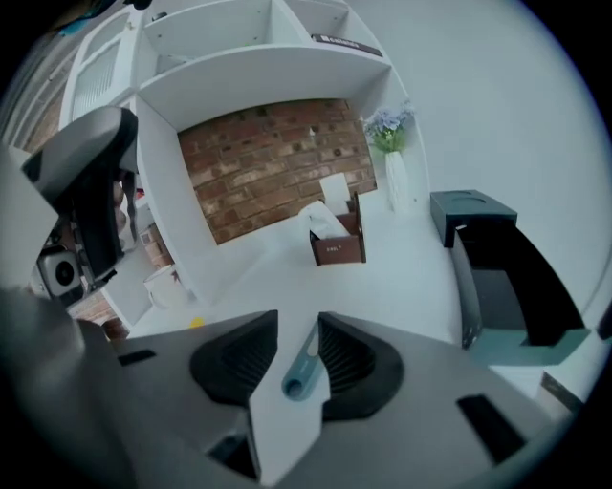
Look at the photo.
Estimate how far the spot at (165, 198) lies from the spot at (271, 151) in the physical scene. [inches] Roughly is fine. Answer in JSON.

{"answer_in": 16}

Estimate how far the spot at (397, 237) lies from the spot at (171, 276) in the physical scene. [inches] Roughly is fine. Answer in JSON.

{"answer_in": 20}

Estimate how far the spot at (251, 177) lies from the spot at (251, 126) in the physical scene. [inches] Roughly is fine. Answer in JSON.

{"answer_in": 8}

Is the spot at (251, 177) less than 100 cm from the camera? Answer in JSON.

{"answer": true}

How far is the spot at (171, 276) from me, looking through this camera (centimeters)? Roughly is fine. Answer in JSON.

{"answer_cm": 25}

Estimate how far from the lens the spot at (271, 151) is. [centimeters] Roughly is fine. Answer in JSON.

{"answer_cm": 49}

